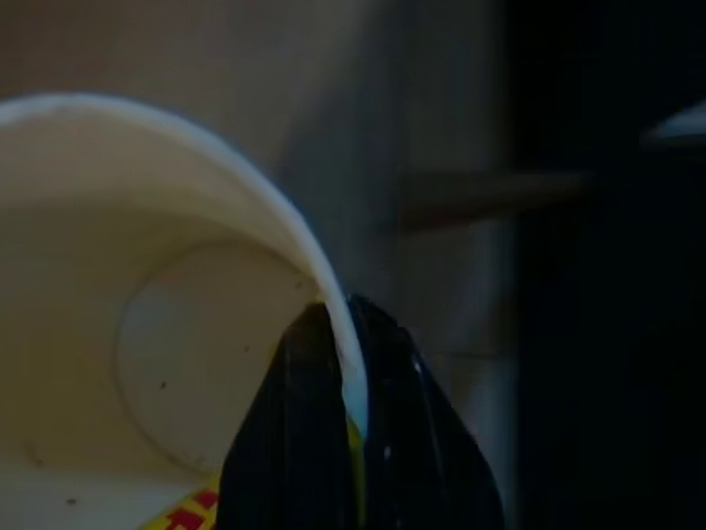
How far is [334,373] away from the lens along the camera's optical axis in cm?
7.9

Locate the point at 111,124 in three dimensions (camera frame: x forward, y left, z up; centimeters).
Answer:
(7.8, 2.8, 1.7)

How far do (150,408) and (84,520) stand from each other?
0.102ft

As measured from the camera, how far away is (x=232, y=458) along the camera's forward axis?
0.073 metres

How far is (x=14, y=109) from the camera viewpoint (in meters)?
0.075

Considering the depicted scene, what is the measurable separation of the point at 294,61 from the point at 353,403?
15.6 cm

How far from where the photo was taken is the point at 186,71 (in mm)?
227

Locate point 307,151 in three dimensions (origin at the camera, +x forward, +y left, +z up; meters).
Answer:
(0.207, 0.014, 0.035)

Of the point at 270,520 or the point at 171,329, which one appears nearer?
the point at 270,520

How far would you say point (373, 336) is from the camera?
0.083m

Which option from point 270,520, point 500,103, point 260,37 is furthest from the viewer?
point 500,103

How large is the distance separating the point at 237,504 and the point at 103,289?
0.090 meters

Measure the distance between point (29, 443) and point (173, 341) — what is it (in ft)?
0.123

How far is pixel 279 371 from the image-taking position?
79mm

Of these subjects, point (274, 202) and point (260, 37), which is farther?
point (260, 37)

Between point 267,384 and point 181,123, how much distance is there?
0.032 m

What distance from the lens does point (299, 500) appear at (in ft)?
0.222

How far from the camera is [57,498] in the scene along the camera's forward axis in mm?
130

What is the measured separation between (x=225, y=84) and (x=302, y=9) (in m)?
0.035

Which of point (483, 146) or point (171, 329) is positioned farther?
point (483, 146)

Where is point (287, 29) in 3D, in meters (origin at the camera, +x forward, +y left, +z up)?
(0.212, 0.021, 0.075)

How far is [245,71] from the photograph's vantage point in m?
0.218

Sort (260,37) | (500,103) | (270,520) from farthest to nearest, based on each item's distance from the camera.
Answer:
1. (500,103)
2. (260,37)
3. (270,520)
